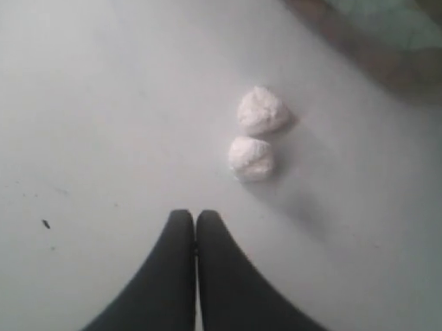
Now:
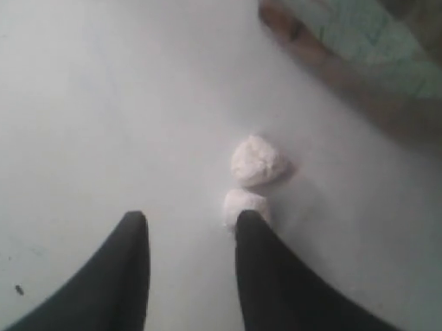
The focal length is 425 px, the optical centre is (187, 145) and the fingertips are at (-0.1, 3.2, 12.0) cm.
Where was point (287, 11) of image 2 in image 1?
out of view
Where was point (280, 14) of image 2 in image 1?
out of view
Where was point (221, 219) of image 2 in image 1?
[228, 164]
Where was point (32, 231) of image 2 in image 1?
[57, 172]
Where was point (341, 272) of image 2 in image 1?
[338, 215]
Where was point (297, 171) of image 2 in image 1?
[299, 121]
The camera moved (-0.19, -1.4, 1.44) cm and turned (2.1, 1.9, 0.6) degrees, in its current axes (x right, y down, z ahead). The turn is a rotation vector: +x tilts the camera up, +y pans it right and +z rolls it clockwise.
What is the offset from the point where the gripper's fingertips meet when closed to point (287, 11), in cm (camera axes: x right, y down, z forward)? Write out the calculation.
In image 1: out of view, so can't triangulate
Depth ≈ 15.7 cm
Right of the camera = (x − centre x) × depth / focal length = (287 − 187) × 15.7 / 425 = 3.7 cm
Down from the camera = (y − centre y) × depth / focal length = (11 − 145) × 15.7 / 425 = -5.0 cm
From the fingertips = (right, down, depth) − fingertips = (3.7, -5.0, 15.7) − (-0.1, 3.2, 12.0) = (3.8, -8.2, 3.7) cm
Would closing now pinch that exact spot? no
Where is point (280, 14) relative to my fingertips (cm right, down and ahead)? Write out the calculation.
In image 1: out of view, so can't triangulate
Depth ≈ 16.1 cm
Right of the camera = (x − centre x) × depth / focal length = (280 − 187) × 16.1 / 425 = 3.5 cm
Down from the camera = (y − centre y) × depth / focal length = (14 − 145) × 16.1 / 425 = -5.0 cm
From the fingertips = (right, down, depth) − fingertips = (3.5, -5.0, 16.1) − (-0.1, 3.2, 12.0) = (3.6, -8.2, 4.1) cm
Would closing now pinch that exact spot? no
